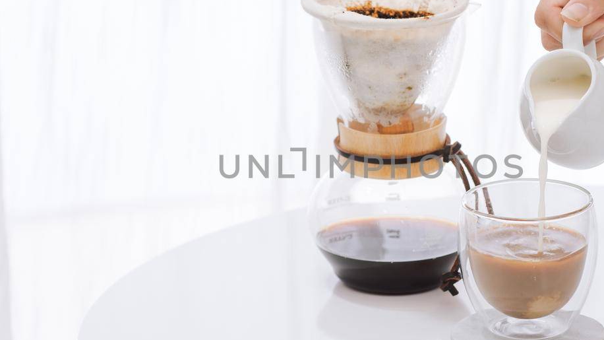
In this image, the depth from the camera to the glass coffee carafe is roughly 1037 mm.
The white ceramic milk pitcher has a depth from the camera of 962 mm.
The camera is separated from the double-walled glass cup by 920 mm.
